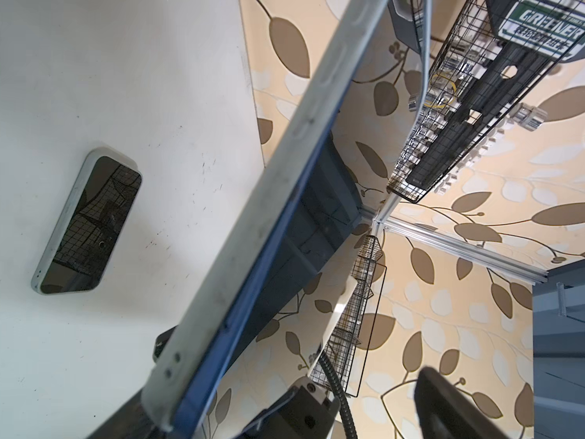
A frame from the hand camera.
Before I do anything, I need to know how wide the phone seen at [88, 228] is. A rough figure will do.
67 mm.

